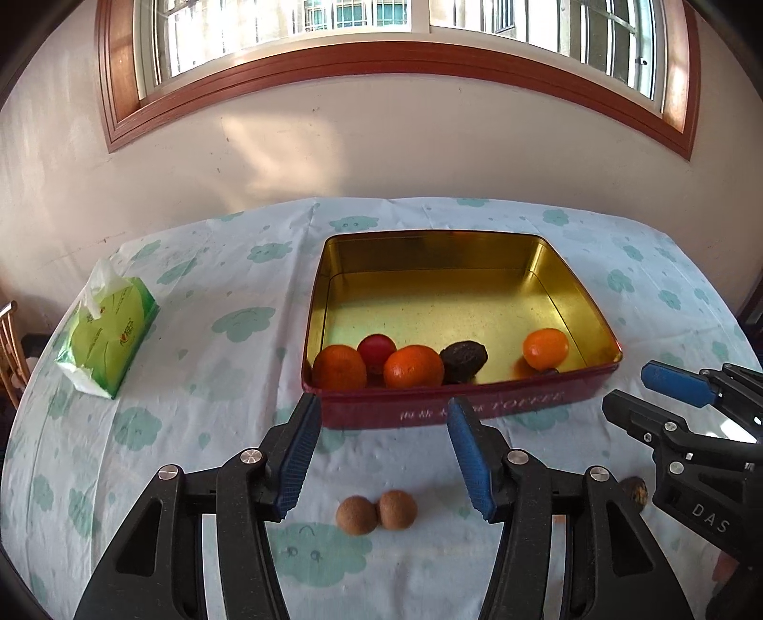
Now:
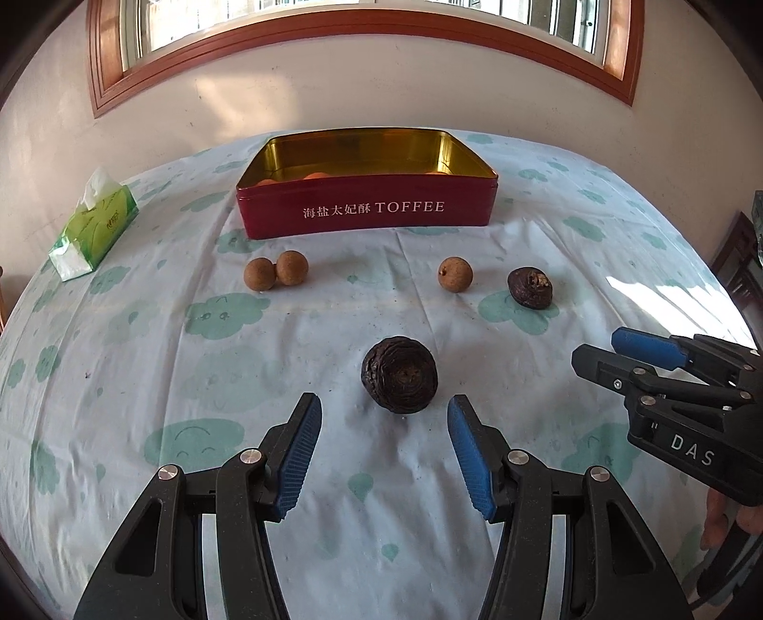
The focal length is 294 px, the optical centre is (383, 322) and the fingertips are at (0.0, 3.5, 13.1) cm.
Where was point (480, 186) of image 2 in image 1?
[602, 371]
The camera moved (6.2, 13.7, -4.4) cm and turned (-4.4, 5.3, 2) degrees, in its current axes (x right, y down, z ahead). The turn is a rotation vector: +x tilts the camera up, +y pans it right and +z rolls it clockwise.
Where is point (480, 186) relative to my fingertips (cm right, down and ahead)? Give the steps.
In image 1: (602, 371)
Lens distortion: too large to triangulate
Estimated depth ≈ 22.8 cm
Right of the camera ≈ 8.5 cm
Down from the camera ≈ -12.0 cm
From the fingertips = (right, down, depth) - fingertips = (8.5, -12.0, 22.8) - (0.0, 3.5, 13.1) = (8.5, -15.5, 9.7) cm
Between the fingers? no
